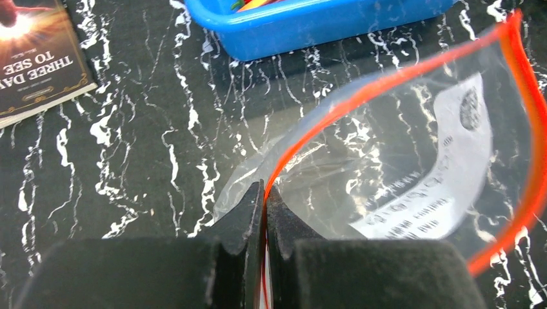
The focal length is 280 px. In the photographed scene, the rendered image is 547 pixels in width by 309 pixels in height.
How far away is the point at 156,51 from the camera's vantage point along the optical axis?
0.40 metres

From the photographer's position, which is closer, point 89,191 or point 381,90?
point 89,191

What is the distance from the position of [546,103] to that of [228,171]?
0.46 m

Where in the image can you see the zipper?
[361, 96]

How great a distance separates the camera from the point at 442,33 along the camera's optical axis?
41.1cm

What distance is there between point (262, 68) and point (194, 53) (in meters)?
0.10

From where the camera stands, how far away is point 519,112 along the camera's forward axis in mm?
388

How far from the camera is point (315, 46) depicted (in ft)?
1.33

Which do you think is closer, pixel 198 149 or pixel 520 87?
pixel 198 149

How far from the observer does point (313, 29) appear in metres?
0.35

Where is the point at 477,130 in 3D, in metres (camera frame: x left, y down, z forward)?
(-0.291, -0.037, 0.384)

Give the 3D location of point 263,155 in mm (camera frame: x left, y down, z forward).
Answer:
(7, -2, 373)

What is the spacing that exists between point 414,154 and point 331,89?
0.472 ft

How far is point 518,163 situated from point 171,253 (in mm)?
489

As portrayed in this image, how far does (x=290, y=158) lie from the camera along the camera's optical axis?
0.37 m

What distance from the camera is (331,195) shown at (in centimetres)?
36.4

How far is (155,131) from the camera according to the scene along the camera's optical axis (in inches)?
14.78
